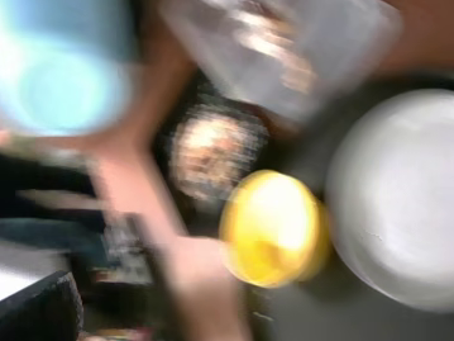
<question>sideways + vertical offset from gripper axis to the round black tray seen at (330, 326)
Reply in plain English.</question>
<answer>Shift 54mm to the right and 264mm down.</answer>
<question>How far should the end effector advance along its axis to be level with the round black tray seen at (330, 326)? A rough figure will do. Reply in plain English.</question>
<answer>The round black tray seen at (330, 326): 225mm.</answer>
